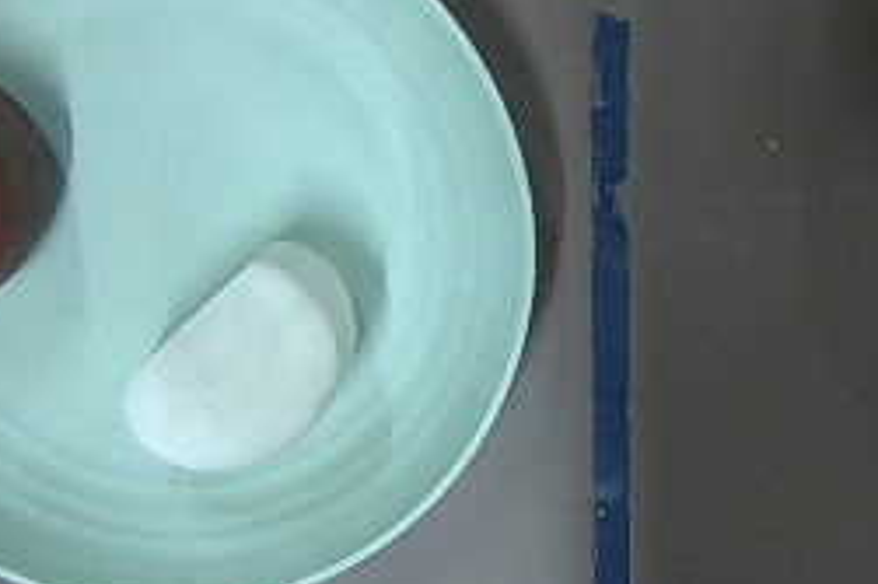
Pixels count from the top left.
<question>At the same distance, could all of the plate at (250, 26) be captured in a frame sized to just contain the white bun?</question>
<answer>no</answer>
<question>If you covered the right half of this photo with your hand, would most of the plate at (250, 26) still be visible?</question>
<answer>yes</answer>
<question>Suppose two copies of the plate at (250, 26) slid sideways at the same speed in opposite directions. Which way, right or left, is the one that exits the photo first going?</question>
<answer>left</answer>
